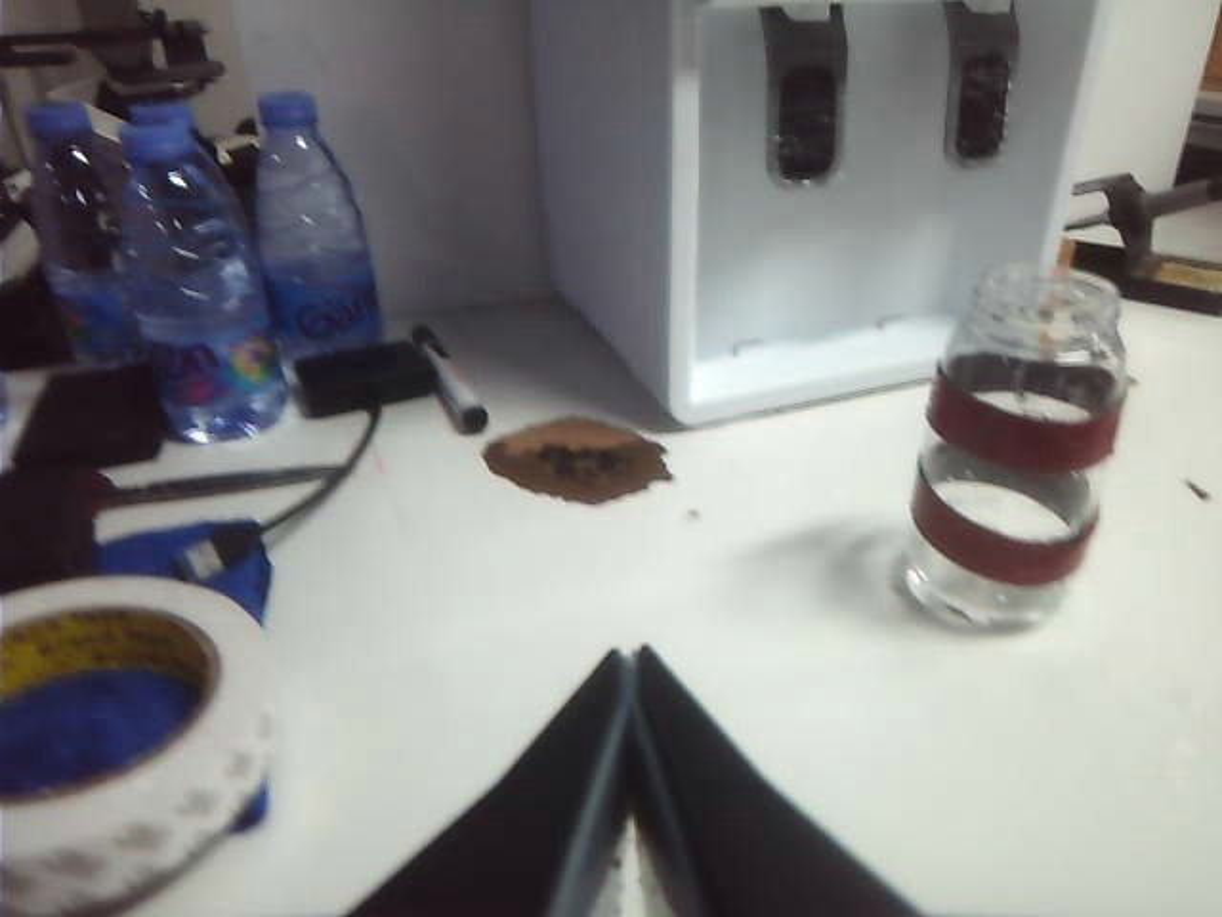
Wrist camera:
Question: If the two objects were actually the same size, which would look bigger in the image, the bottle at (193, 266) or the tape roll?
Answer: the tape roll

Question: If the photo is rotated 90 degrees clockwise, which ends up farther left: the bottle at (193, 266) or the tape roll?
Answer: the tape roll

